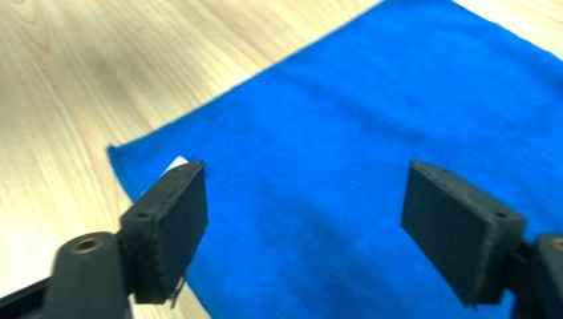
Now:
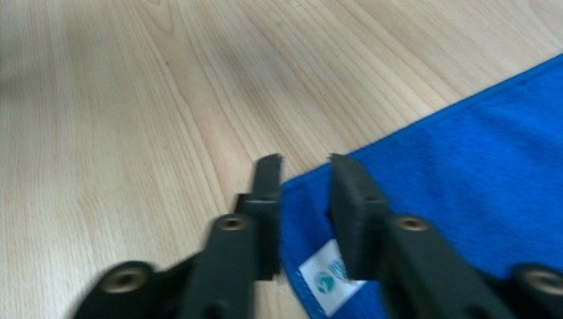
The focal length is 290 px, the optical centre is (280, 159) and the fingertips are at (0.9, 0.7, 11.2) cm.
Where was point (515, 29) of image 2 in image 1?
[319, 11]
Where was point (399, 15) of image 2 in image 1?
[235, 10]
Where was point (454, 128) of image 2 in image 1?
[263, 87]
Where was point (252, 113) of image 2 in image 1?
[115, 100]
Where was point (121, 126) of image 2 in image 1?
[5, 125]
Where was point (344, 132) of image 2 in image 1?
[184, 102]
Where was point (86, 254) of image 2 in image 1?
out of view
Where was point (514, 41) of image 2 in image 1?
[317, 20]
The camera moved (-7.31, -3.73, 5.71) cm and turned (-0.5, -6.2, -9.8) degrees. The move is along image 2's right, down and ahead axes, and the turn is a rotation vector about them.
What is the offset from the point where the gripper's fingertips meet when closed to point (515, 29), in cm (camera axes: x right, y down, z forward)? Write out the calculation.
In image 1: (319, 11)
Lens distortion: small
With the camera's turn undone = (319, 11) rotated by (0.5, 6.2, 9.8) degrees = (378, 16)
Disparity in x = 378 - 515 = -137 px
Pixels from centre = 378 - 280 = 98 px
Depth = (focal length * move right - pixels from centre * move ahead) / disparity = (290 * (-7.31) - 98 * 5.71) / (-137) = (-2119.9 - 559.58) / (-137) = -2679.48 / (-137) = 19.6 cm
Right of the camera ~ 16.1 cm
Down from the camera ~ -8.8 cm
Offset = (right, down, depth) - fingertips = (16.1, -8.8, 19.6) - (0.9, 0.7, 11.2) = (15.2, -9.5, 8.4) cm
Between the fingers? no
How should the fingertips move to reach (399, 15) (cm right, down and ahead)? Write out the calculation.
In image 1: (235, 10)
Lens distortion: small
With the camera's turn undone = (235, 10) rotated by (0.5, 6.2, 9.8) degrees = (293, 5)
Disparity in x = 293 - 399 = -106 px
Pixels from centre = 293 - 280 = 13 px
Depth = (focal length * move right - pixels from centre * move ahead) / disparity = (290 * (-7.31) - 13 * 5.71) / (-106) = (-2119.9 - 74.23) / (-106) = -2194.13 / (-106) = 20.7 cm
Right of the camera = (x - centre x) * depth / focal length = (399 - 280) * 20.7 / 290 = 8.5 cm
Down from the camera = (y - centre y) * depth / focal length = (15 - 159) * 20.7 / 290 = -10.3 cm
Offset = (right, down, depth) - fingertips = (8.5, -10.3, 20.7) - (0.9, 0.7, 11.2) = (7.6, -11.0, 9.5) cm
Between the fingers? no
